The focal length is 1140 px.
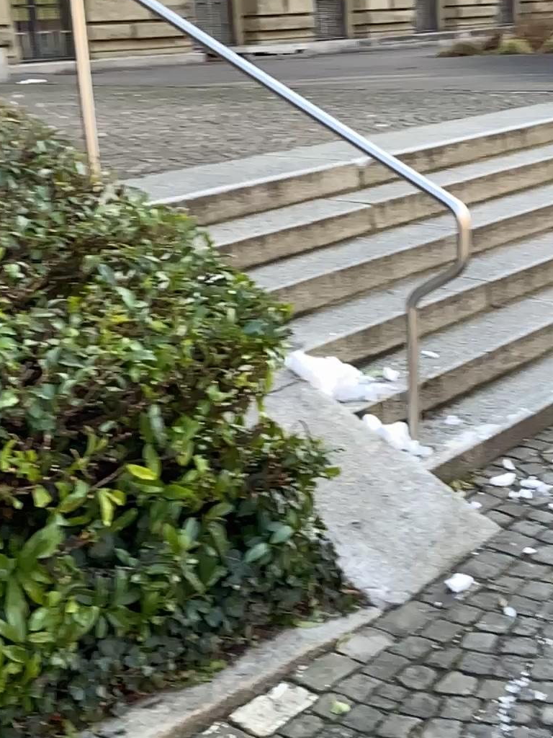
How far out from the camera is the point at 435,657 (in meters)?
2.97

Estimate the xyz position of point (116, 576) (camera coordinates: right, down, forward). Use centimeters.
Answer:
(-37, 48, 267)

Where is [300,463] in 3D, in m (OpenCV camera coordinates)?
(0.06, 0.25, 3.08)

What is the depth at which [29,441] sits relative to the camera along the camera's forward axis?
2.63 m

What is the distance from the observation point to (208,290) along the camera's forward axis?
3134 mm

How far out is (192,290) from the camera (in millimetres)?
3085

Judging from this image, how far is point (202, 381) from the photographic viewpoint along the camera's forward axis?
2945 mm

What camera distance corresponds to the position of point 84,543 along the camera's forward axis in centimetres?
262

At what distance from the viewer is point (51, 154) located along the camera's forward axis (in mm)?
3508

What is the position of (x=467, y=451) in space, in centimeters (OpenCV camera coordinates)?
(69, 30, 407)

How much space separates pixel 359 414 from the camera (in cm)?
396

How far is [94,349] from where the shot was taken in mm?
2688
